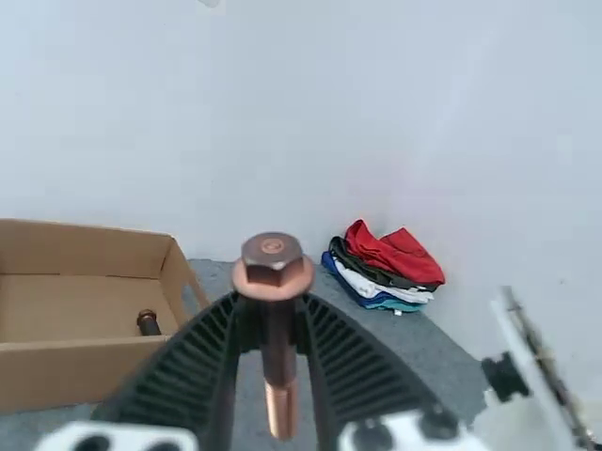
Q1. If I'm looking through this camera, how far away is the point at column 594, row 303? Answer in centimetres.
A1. approx. 59.9 centimetres

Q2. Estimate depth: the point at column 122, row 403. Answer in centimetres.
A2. approx. 8.3 centimetres

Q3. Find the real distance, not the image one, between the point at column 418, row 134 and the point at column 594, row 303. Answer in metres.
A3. approx. 0.397 metres

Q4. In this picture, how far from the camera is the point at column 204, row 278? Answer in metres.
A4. approx. 0.608 metres

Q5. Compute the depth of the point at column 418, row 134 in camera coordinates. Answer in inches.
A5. approx. 31.6 inches

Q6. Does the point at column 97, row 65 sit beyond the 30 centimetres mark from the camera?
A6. yes

